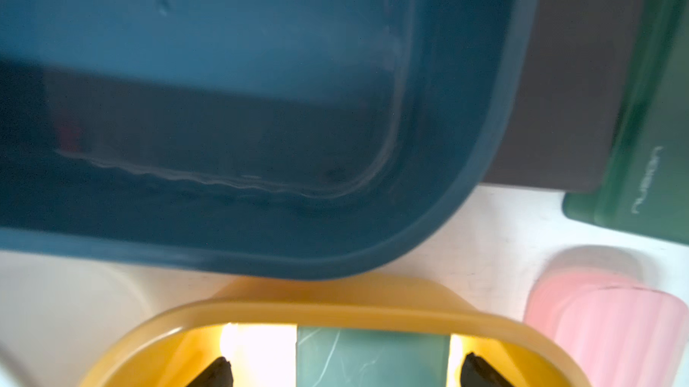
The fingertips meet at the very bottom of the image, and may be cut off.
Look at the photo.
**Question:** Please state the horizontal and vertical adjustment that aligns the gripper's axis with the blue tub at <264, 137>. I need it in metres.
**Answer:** Move 0.040 m to the left and 0.069 m up.

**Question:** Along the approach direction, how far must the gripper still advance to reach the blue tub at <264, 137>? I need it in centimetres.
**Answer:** Around 6.0 cm forward.

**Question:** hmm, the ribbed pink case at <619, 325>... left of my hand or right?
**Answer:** Right!

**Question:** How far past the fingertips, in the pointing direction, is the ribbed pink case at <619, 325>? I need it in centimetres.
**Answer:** Estimated 3.6 cm.

